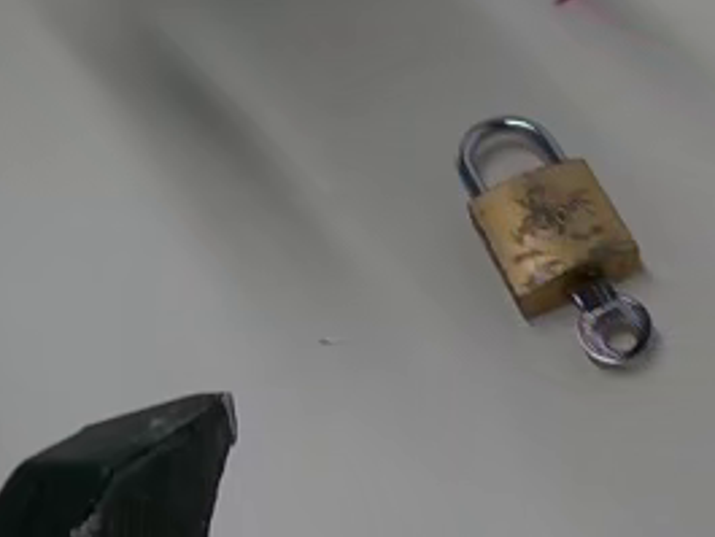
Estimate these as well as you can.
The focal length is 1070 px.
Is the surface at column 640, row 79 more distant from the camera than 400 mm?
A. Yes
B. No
B

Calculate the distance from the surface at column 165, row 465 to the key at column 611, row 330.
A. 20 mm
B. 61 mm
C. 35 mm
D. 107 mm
D

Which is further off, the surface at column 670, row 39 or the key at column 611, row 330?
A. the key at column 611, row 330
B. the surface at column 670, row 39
B

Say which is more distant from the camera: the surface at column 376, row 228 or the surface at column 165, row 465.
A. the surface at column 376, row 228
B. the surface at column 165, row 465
A

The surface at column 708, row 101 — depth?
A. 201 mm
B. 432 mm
A

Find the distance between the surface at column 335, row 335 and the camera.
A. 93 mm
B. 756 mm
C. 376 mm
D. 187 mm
D

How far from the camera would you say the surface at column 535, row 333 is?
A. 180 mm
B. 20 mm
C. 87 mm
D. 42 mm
A

